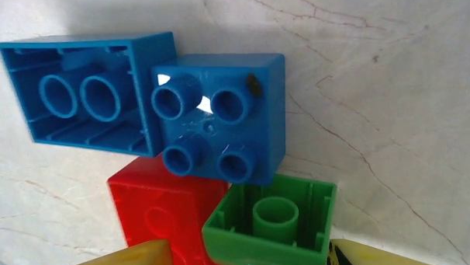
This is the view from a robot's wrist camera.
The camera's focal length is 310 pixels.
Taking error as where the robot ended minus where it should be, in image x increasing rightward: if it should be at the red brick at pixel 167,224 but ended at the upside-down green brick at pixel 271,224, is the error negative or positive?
Positive.
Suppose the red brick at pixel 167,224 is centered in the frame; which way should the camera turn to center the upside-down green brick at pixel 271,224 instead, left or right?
Right.
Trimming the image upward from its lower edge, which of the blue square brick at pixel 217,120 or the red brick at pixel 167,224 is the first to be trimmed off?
The red brick.
